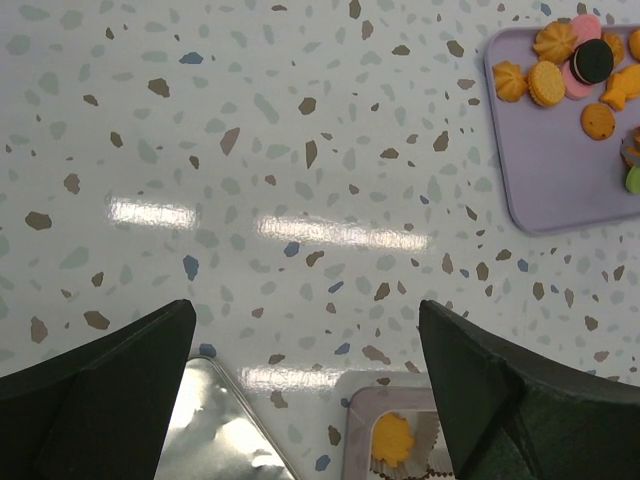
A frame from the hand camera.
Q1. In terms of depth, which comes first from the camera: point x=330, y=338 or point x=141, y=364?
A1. point x=141, y=364

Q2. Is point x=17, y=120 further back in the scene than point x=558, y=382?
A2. yes

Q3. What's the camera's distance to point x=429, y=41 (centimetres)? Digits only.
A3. 39.8

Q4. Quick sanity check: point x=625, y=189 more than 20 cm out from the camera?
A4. yes

